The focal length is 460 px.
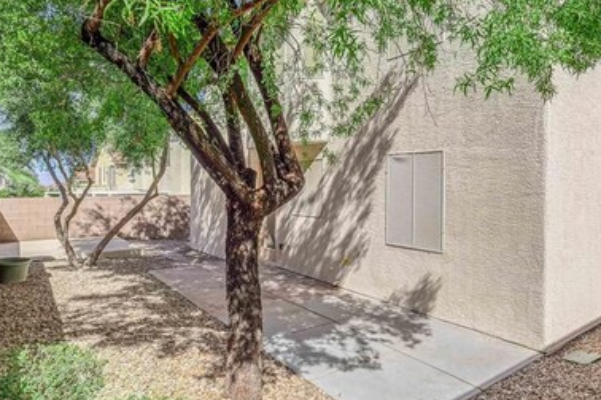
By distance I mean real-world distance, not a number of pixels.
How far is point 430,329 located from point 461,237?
1.58 metres

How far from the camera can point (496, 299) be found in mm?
6657

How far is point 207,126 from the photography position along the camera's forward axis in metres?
5.47

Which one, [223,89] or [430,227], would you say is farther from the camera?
[430,227]

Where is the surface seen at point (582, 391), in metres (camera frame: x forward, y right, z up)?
(4.93, 3.30, -2.26)

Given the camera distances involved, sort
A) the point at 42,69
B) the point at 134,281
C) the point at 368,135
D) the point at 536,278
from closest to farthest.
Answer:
the point at 536,278
the point at 42,69
the point at 368,135
the point at 134,281

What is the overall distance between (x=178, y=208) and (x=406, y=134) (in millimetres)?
14671

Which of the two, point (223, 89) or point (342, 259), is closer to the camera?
point (223, 89)

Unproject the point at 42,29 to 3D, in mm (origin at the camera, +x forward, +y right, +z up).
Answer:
(7050, -3507, 2398)

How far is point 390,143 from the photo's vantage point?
8.86 m

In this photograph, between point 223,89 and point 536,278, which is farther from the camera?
point 536,278

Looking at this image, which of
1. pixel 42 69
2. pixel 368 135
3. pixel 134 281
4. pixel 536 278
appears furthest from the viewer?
pixel 134 281

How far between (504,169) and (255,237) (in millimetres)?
3877

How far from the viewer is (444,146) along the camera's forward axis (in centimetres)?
758

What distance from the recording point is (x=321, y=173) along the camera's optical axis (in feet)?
35.7

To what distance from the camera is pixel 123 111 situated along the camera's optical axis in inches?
364

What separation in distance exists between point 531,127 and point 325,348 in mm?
4379

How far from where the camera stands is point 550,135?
5988mm

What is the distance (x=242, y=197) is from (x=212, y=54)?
1586 millimetres

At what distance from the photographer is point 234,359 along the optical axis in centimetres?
534

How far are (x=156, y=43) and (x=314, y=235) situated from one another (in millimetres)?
7083

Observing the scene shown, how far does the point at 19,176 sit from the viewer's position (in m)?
19.1

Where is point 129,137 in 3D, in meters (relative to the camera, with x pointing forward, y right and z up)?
(12.04, -4.03, 1.56)
